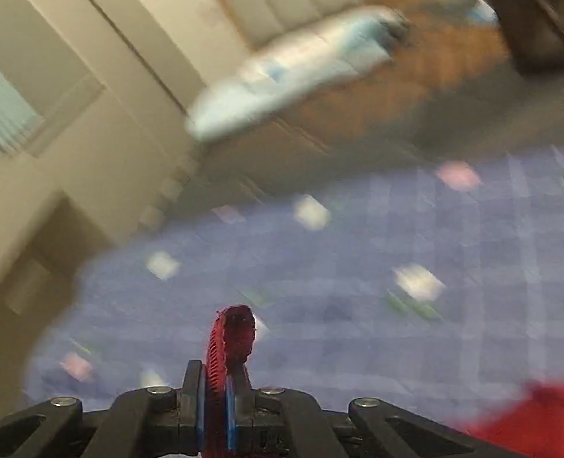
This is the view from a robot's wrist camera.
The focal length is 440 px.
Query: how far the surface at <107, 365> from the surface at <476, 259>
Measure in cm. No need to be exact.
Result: 61 cm
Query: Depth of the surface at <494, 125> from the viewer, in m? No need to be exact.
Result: 0.68 m
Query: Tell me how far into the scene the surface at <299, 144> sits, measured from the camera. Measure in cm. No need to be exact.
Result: 100 cm
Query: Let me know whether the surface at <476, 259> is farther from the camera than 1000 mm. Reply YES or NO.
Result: NO
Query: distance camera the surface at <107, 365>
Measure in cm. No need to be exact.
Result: 70 cm
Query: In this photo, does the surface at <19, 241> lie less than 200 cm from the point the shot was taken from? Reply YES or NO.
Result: YES
